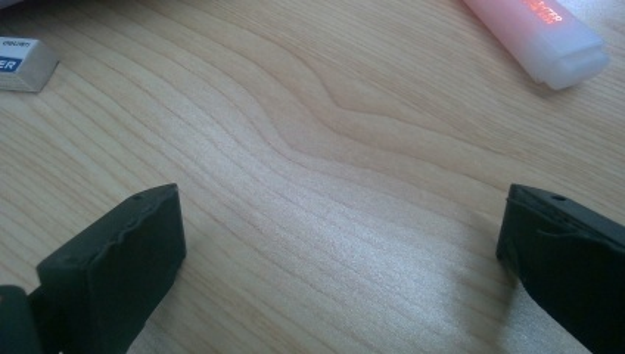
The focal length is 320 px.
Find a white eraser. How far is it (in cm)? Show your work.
Pixel: (28, 61)
Opposite edges: (29, 39), (29, 90)
Span in pixels = 90 - 39 = 51 px
True span: about 1.9 cm
Distance = focal length * true span / span in pixels = 320 * 1.9 / 51 = 11.9 cm
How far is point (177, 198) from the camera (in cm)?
7.7
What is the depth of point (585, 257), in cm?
6.1
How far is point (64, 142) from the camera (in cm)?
11.4
